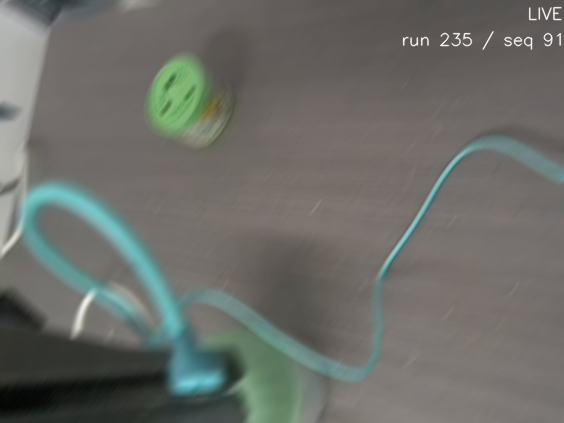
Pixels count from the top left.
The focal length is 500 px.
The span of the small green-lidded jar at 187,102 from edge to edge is 8.3 cm.
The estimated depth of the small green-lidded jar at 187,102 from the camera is 46.3 cm.
